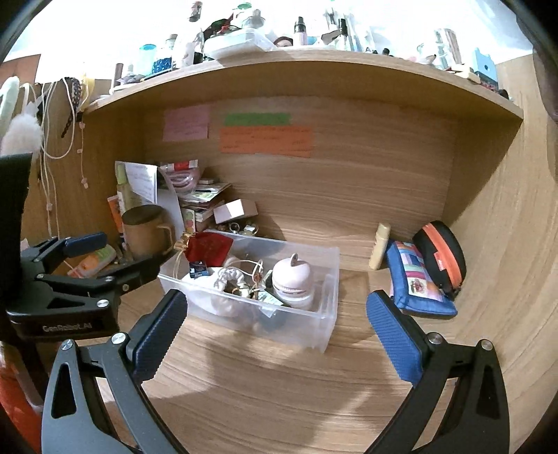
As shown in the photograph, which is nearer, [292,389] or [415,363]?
[415,363]

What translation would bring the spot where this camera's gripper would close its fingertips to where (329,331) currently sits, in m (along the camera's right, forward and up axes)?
(0.063, 0.102, -0.081)

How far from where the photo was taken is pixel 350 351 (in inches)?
9.92

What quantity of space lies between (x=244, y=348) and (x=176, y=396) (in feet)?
0.379

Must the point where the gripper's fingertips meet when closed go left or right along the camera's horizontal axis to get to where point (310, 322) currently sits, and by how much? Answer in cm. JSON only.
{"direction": "right", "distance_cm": 3.9}

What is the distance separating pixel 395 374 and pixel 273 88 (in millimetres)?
480

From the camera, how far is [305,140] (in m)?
0.406

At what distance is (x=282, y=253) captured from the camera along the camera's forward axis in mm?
387

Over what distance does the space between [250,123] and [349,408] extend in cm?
51.6

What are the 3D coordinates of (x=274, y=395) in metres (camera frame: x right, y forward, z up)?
(-0.002, 0.196, -0.188)

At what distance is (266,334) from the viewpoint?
0.271 m

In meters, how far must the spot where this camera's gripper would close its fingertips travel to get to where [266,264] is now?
0.280

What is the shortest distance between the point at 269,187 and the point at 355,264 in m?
0.256

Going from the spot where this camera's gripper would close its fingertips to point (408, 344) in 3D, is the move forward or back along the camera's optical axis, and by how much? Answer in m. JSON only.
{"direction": "back", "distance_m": 0.065}

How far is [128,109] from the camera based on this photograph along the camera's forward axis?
407 mm

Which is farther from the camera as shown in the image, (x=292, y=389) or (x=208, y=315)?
(x=208, y=315)

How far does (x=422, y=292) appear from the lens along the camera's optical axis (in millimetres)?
276

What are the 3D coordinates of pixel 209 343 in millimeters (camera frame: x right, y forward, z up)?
(-93, 261, -154)

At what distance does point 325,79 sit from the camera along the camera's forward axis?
238 millimetres

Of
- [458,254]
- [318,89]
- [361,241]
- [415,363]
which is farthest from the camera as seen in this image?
[361,241]

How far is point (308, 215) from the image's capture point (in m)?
0.470

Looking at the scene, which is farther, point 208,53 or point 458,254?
point 458,254

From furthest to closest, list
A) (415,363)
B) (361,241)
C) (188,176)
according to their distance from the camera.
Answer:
1. (361,241)
2. (188,176)
3. (415,363)

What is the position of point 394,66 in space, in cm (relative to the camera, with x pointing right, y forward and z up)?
(12.0, 14.5, 16.7)

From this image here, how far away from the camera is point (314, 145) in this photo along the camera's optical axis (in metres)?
0.405

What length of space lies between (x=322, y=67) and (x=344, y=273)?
0.367 meters

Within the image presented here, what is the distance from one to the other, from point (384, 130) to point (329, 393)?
0.444 m
